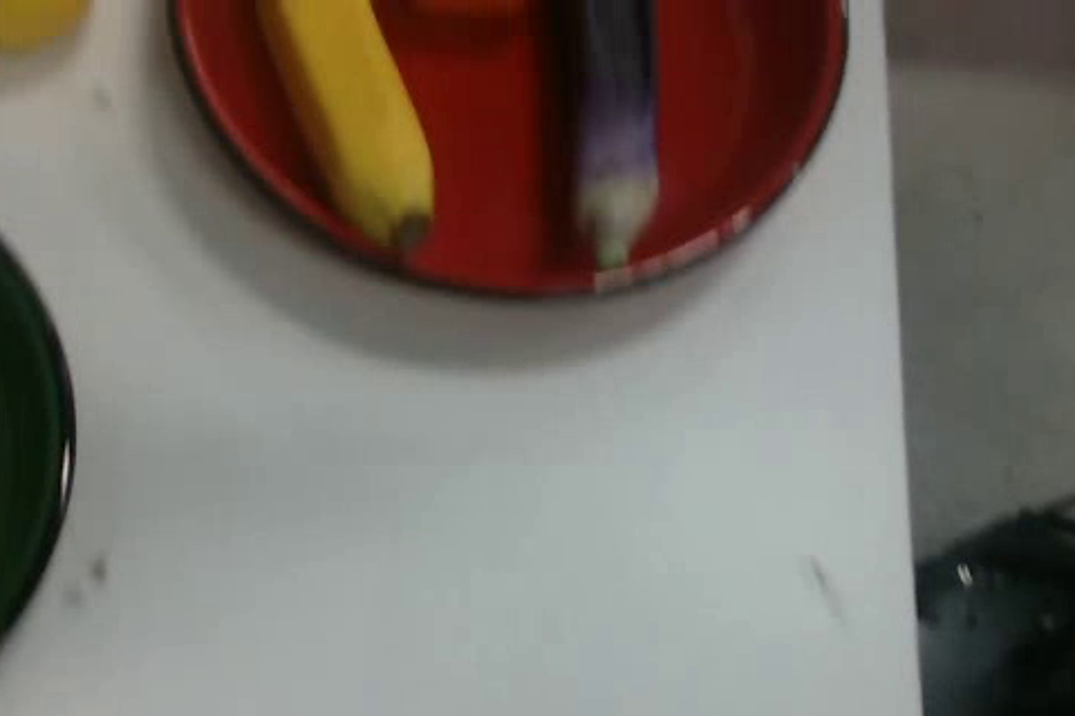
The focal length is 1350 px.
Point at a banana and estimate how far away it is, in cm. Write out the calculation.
Pixel: (339, 68)
Endpoints: (305, 137), (409, 95)
Span in the image = √((409 − 305)² + (137 − 95)²) = 112 px
Real span ≈ 3.7 cm
Depth = focal length × real span ÷ span in the image = 1350 × 3.7 ÷ 112 = 44.6 cm
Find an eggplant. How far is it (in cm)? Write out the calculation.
Pixel: (628, 184)
Endpoints: (578, 134), (656, 133)
Span in the image = √((656 − 578)² + (134 − 133)²) = 78 px
Real span ≈ 2.8 cm
Depth = focal length × real span ÷ span in the image = 1350 × 2.8 ÷ 78 = 48.5 cm
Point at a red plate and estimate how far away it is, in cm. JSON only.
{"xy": [751, 68], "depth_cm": 52.0}
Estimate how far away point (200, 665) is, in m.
0.43
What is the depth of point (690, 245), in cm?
46.5
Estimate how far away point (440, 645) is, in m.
0.44
